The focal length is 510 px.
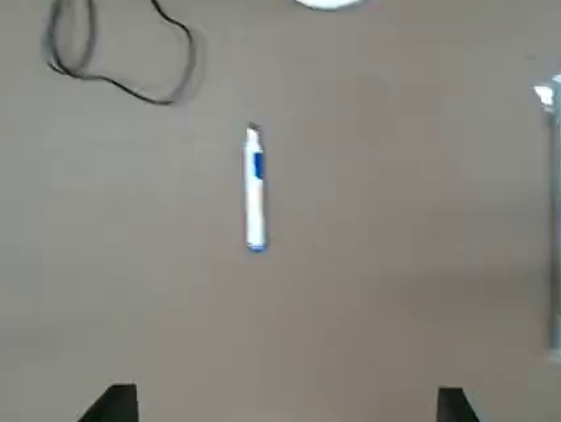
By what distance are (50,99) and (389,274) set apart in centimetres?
41.6

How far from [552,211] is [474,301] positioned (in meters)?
0.128

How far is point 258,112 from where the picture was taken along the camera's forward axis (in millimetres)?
553

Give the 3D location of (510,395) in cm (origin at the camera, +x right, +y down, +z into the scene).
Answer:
(25.7, 20.6, 54.3)

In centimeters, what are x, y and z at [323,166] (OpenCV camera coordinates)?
(4.7, -4.8, 54.9)

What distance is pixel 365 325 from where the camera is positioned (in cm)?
55.6

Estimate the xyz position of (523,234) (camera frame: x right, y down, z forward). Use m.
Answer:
(0.262, 0.025, 0.530)

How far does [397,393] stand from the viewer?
21.95 inches

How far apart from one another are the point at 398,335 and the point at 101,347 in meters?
0.338

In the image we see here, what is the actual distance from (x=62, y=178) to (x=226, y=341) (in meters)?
0.257

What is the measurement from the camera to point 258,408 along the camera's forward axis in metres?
0.577

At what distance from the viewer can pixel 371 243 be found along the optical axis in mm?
549

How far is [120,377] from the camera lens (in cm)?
59.3

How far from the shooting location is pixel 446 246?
0.540 metres

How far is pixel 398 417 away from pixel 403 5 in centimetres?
44.7

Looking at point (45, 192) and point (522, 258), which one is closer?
point (522, 258)

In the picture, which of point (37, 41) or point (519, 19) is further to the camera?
point (37, 41)

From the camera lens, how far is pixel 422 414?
21.88 inches

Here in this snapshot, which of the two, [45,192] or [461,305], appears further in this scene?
[45,192]

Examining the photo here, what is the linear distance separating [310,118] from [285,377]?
0.289 m

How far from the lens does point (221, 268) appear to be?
570 mm
